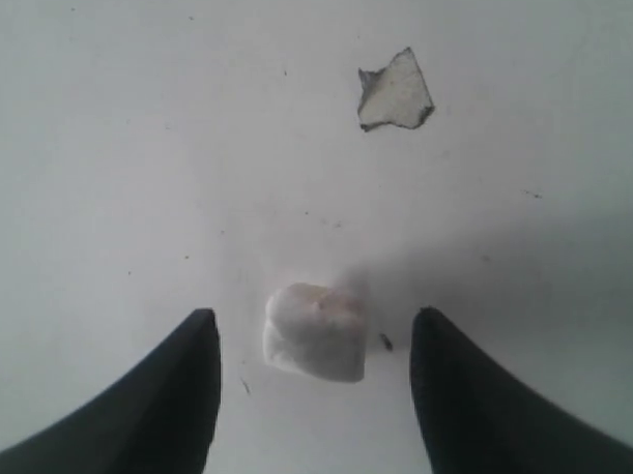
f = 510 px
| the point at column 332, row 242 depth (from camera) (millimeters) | 144 |
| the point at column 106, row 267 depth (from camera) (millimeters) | 145 |
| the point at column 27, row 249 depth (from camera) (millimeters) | 145 |
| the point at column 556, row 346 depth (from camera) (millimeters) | 146 |
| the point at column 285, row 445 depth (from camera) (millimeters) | 148 |
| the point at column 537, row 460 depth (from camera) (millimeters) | 65 |
